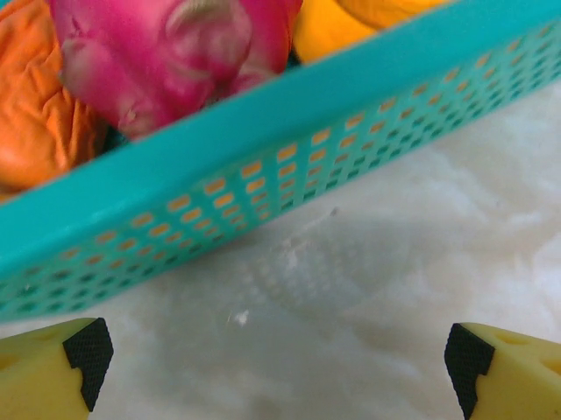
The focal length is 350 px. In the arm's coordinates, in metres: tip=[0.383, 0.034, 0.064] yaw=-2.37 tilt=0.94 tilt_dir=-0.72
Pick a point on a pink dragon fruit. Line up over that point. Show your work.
Pink dragon fruit: at (146, 61)
Where the gripper would land: (290, 357)
Error right in the image ≈ -0.039 m
Error up in the image ≈ 0.079 m
Image right, in the arm's axes = (cos(yaw), sin(yaw)) = (cos(-2.37), sin(-2.37)) = (-0.717, -0.697)
Image up, in the arm's axes = (-sin(yaw), cos(yaw)) = (0.697, -0.717)
Move = error right × image right + error up × image up = -0.039 × (-0.717, -0.697) + 0.079 × (0.697, -0.717) = (0.083, -0.029) m
Goal = tip + move = (0.383, 0.034) + (0.083, -0.029) = (0.466, 0.005) m
Distance to move = √(0.083² + (-0.029)²) = 0.088 m
Already lined up (within 0.02 m)? 0.088 ≥ 0.02, so no
